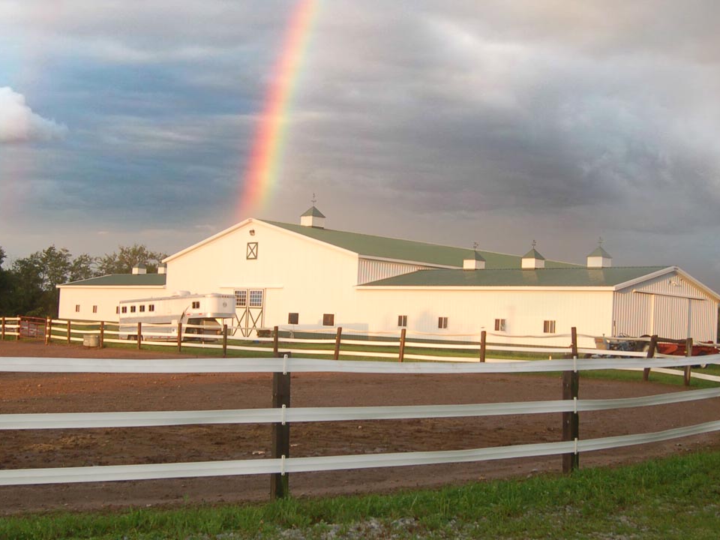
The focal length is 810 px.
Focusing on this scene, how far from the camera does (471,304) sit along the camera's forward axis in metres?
37.4

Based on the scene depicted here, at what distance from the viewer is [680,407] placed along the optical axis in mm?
15736

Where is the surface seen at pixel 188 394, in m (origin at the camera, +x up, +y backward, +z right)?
(-2.44, -15.91, -3.37)

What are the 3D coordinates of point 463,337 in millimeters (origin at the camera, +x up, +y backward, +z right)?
(-2799, -33747, 4297)

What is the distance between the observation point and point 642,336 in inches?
1324

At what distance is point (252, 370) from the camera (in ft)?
20.4

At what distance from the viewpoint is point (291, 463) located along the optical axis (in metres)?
6.14

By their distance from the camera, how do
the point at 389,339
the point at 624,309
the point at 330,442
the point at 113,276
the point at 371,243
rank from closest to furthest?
the point at 330,442 → the point at 624,309 → the point at 389,339 → the point at 371,243 → the point at 113,276

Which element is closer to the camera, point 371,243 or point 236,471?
point 236,471

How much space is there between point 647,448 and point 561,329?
2393 centimetres

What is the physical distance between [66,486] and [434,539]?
12.6ft

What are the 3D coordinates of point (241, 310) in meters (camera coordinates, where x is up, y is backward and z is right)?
(-2.34, -46.14, -6.74)

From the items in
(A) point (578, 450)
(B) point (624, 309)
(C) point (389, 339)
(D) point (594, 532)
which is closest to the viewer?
(D) point (594, 532)

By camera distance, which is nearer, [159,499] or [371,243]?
[159,499]

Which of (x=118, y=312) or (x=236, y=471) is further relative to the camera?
(x=118, y=312)

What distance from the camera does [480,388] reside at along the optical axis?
18.4 m

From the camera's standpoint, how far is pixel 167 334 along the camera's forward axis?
37568 mm

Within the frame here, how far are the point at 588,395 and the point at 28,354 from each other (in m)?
19.7

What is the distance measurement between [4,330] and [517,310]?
24.2m

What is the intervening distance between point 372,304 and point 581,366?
3323cm

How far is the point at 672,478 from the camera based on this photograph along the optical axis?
7746mm

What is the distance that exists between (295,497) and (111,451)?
3046 mm

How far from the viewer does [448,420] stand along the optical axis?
41.9 ft
